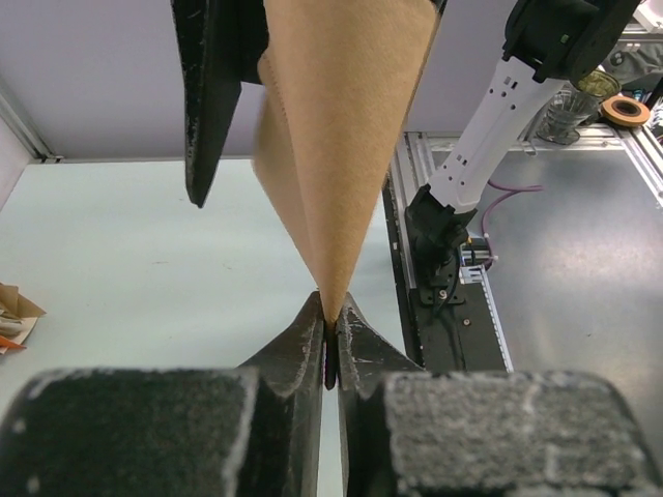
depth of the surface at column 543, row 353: 59.3 centimetres.
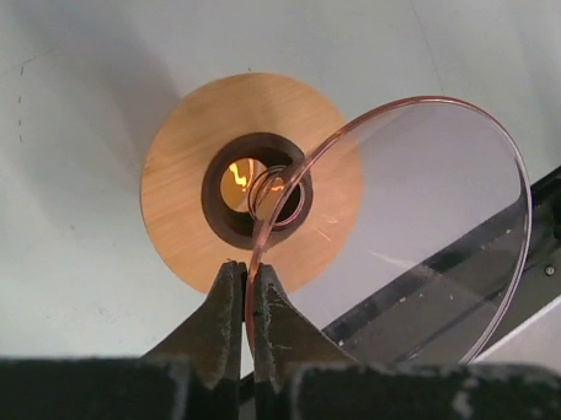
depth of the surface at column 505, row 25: 45.6 centimetres.
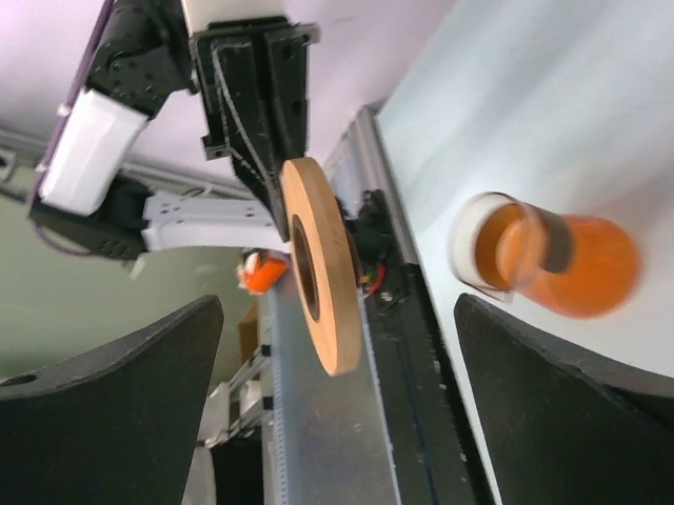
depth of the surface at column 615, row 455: 6.4 centimetres.
